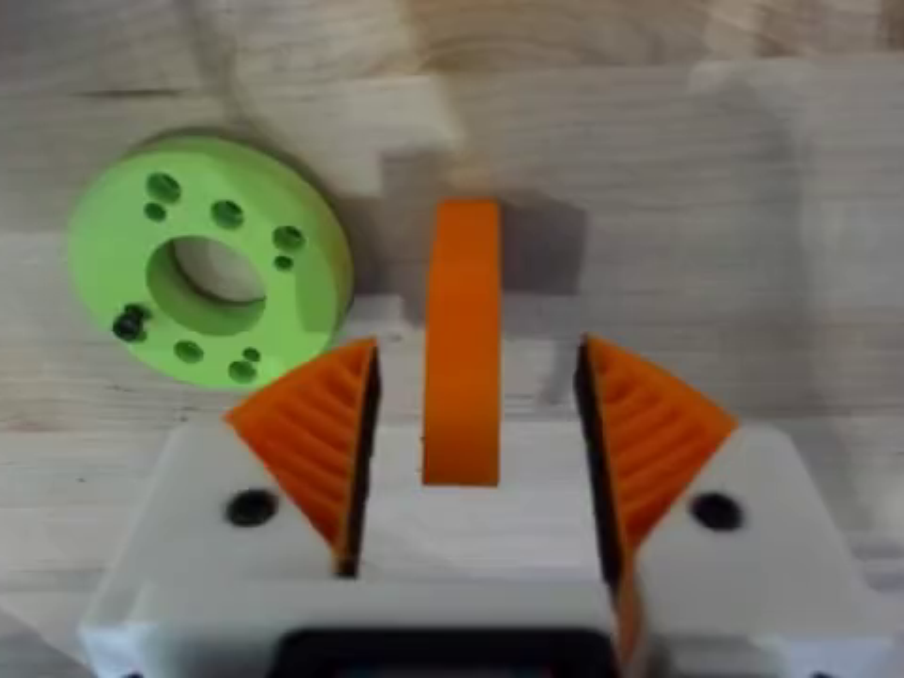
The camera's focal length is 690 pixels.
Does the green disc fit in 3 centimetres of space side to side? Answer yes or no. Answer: No.
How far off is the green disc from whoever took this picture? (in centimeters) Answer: 20 centimetres.
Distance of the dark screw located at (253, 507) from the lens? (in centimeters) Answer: 12 centimetres.
